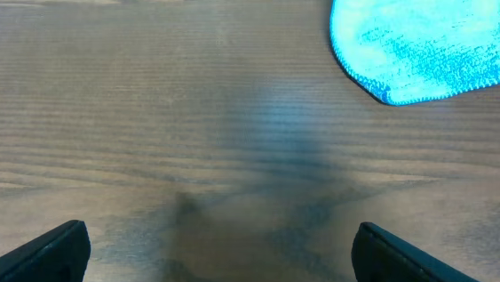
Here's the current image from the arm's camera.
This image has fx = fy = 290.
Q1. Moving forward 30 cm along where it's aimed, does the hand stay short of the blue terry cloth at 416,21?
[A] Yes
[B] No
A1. B

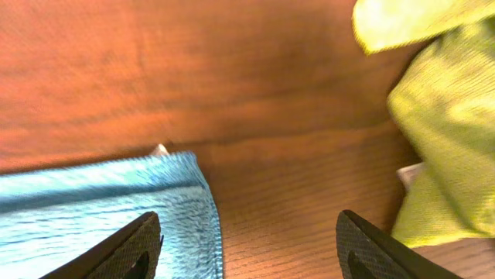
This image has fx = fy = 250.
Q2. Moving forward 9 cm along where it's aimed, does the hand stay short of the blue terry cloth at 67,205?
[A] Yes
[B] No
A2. B

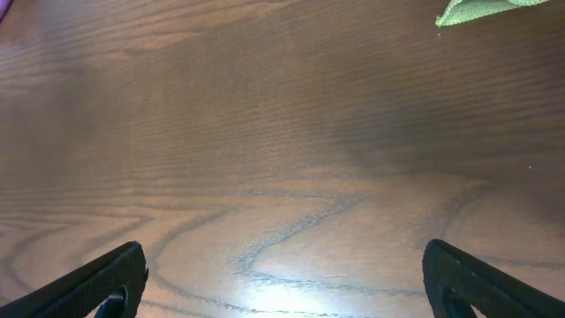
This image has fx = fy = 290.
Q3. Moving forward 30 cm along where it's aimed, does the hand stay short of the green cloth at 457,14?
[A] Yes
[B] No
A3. B

